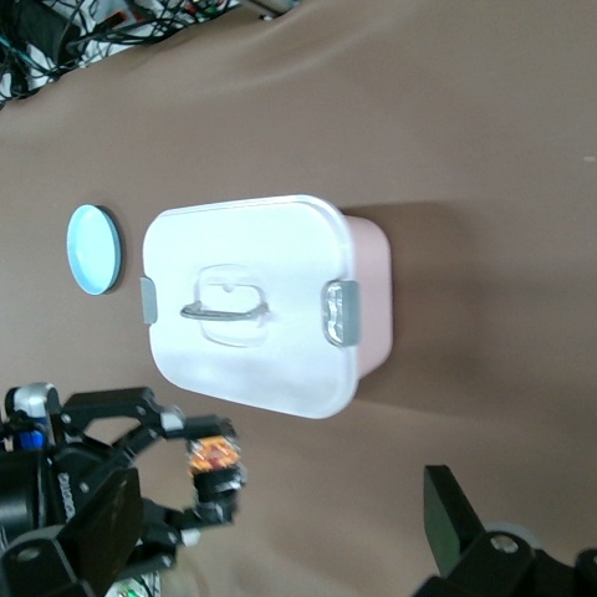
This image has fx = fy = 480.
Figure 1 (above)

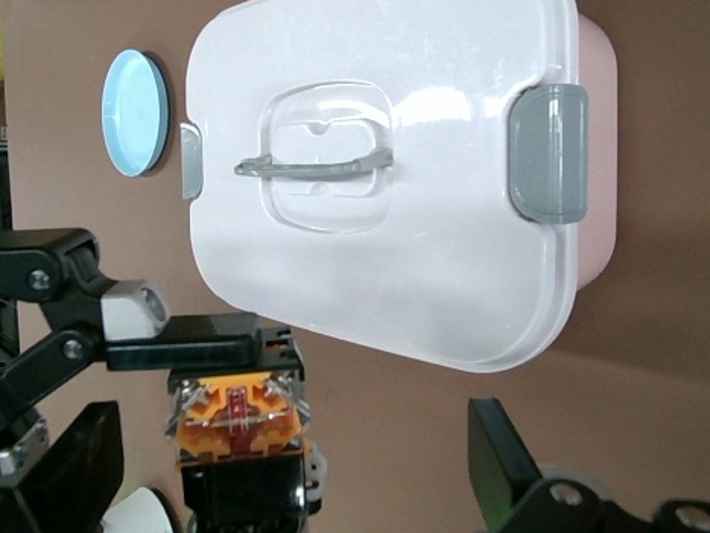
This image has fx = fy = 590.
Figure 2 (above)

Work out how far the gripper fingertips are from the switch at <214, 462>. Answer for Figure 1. Approximately 20.0 cm
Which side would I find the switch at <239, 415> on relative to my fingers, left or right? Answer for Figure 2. Left
